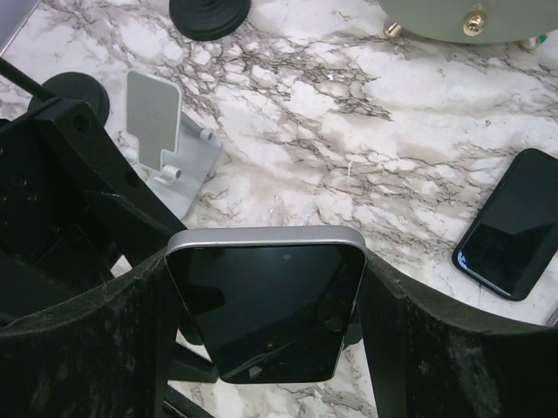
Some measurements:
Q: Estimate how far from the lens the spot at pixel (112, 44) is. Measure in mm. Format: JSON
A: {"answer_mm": 475}
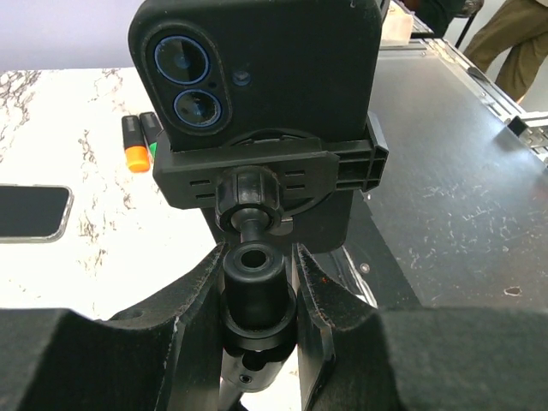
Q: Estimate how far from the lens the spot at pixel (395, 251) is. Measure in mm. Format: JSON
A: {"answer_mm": 431}
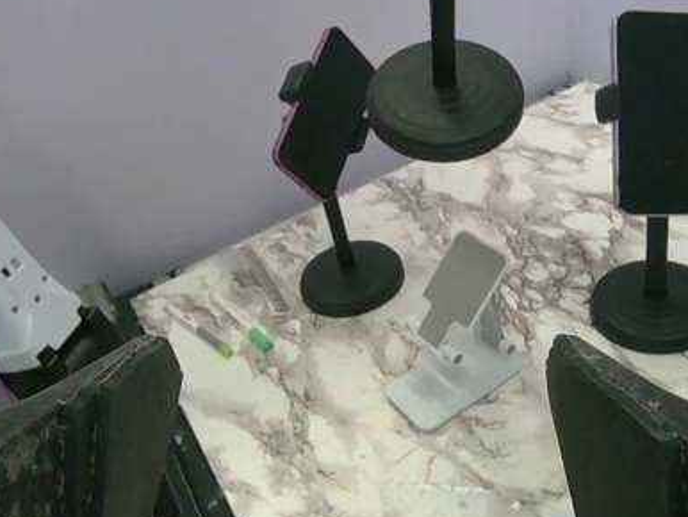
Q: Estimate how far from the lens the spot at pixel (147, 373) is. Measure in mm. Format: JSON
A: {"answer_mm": 132}
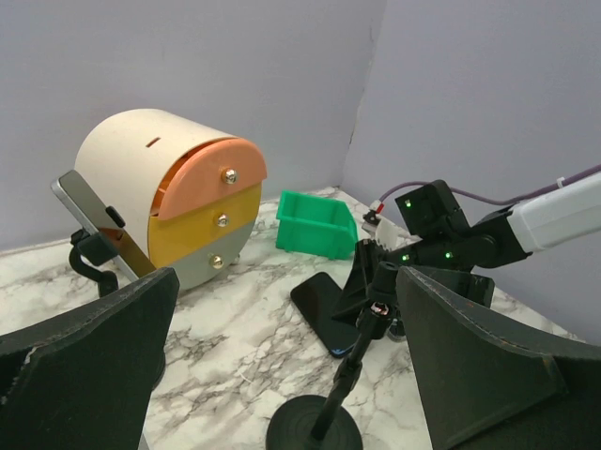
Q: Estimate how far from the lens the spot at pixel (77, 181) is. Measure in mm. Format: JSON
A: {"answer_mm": 339}
